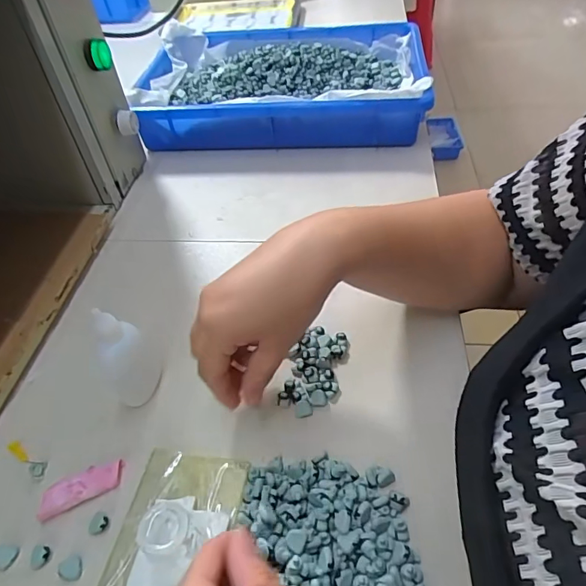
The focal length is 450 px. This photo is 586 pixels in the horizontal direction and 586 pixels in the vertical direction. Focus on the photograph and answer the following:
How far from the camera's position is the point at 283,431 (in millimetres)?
318

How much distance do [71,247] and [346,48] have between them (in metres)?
0.48

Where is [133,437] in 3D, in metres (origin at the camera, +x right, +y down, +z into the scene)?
(-0.113, 0.103, 0.321)

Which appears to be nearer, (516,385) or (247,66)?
(516,385)

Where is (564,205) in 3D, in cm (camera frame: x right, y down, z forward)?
(16.3, -5.3, 27.2)

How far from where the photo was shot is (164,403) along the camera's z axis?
33.5 cm

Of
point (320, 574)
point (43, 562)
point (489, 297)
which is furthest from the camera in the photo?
point (489, 297)

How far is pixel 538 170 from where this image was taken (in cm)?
29.8

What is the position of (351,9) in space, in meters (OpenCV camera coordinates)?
(0.131, -0.634, 1.012)

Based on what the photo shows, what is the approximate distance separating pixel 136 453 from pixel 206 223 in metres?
0.25

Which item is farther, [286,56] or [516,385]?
[286,56]

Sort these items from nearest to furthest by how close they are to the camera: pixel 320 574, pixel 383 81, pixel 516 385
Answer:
pixel 516 385 < pixel 320 574 < pixel 383 81

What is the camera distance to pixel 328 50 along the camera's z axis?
66.3 centimetres

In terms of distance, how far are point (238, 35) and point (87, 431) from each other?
0.61 metres

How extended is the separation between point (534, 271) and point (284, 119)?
0.33m

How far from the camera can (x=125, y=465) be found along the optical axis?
1.016ft

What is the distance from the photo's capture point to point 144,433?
323 millimetres

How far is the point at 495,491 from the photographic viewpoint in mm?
210

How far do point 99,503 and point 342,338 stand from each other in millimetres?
204

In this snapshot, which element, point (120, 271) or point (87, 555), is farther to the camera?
point (120, 271)

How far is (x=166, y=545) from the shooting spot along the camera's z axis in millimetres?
234

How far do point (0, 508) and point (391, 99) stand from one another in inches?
20.08

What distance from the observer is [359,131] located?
0.54 m
